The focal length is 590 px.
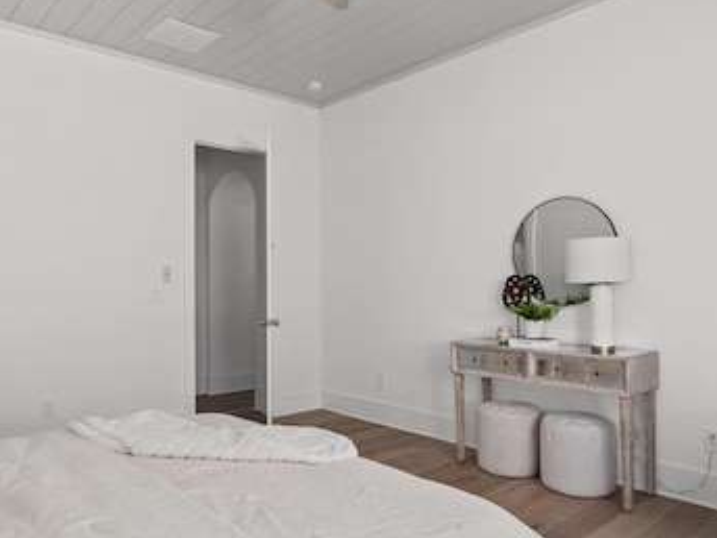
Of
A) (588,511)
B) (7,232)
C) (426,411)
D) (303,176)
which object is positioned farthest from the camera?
(303,176)

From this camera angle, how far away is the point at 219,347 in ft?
19.4

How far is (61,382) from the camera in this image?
367 centimetres

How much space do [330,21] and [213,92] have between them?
137 centimetres

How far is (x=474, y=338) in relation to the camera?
406 cm

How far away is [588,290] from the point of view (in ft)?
11.6

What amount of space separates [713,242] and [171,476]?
2.80 m

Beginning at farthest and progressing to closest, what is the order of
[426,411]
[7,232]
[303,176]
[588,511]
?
1. [303,176]
2. [426,411]
3. [7,232]
4. [588,511]

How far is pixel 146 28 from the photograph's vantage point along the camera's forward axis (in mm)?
3616

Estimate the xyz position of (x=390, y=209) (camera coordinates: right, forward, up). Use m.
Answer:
(0.25, 4.67, 0.46)

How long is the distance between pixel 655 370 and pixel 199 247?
4.18 metres

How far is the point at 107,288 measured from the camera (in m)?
3.91

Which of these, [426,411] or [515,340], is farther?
[426,411]

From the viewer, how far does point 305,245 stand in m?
5.17

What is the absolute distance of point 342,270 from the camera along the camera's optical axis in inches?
199

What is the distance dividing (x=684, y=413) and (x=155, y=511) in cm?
278

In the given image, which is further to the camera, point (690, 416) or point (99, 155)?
point (99, 155)

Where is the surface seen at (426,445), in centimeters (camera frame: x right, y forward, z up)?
(47, 412, -124)

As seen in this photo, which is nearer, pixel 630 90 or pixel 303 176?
pixel 630 90

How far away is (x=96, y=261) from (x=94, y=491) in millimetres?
2559

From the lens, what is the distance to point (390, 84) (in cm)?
468

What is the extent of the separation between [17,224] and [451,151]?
2910mm

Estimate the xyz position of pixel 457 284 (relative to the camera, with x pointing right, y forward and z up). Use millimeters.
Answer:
(695, 4208, -116)
